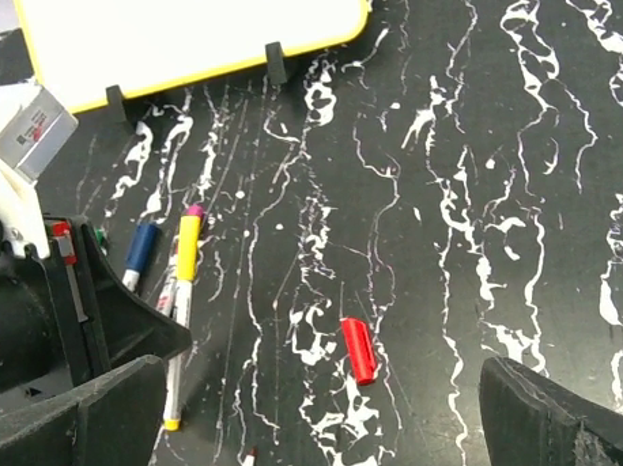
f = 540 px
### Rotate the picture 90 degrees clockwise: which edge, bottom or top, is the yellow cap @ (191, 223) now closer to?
top

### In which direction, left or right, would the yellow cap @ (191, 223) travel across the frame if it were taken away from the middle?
left

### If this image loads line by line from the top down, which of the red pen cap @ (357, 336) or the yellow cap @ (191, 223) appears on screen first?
the yellow cap

